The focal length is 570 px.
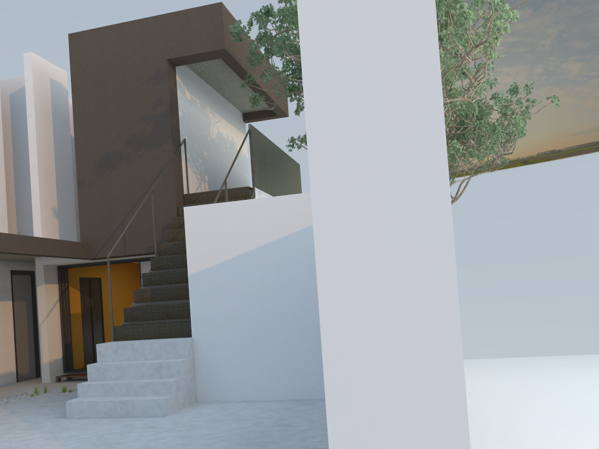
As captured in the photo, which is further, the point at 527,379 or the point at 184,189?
the point at 527,379

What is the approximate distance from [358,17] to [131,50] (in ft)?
26.9

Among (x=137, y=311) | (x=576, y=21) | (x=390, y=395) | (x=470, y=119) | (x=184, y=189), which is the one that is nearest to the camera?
(x=390, y=395)

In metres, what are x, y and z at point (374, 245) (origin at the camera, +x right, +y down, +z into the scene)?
(0.26, 0.08, 2.00)

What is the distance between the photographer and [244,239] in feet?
21.0

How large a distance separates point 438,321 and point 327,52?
3.39 feet

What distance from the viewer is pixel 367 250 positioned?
2.00 meters

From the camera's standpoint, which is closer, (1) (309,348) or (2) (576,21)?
(1) (309,348)

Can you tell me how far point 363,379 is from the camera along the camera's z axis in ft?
6.41

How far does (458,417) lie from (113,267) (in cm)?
1104

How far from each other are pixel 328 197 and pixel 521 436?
5887mm

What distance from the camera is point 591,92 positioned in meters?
17.2

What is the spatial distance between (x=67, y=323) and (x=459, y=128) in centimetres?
990

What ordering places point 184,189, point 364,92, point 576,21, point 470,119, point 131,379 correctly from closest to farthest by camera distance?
point 364,92
point 131,379
point 184,189
point 470,119
point 576,21

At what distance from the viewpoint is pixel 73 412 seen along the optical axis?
5.88 metres

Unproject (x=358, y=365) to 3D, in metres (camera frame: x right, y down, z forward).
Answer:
(0.21, 0.50, 1.96)

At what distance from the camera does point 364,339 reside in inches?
77.5

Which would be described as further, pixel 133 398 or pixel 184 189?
pixel 184 189

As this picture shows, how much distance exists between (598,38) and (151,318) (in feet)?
52.6

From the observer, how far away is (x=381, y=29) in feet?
6.79

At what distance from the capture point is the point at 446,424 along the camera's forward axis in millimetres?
1869

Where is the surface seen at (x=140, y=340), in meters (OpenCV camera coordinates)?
(-1.90, 1.38, 6.70)

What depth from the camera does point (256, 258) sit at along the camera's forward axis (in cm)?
634
